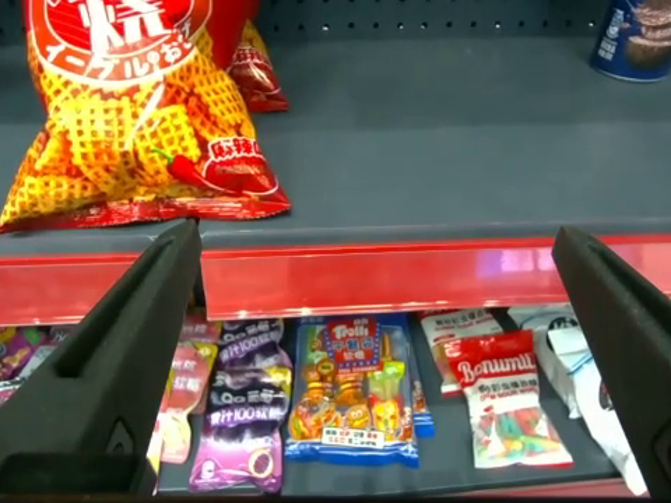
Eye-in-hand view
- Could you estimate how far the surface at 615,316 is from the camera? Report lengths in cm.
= 9.5
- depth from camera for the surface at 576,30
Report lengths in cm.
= 45.7
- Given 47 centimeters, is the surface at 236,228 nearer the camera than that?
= yes
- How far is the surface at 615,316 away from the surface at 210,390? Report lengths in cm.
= 57.8
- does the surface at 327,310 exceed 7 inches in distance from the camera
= yes
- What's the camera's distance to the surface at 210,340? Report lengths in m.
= 0.641
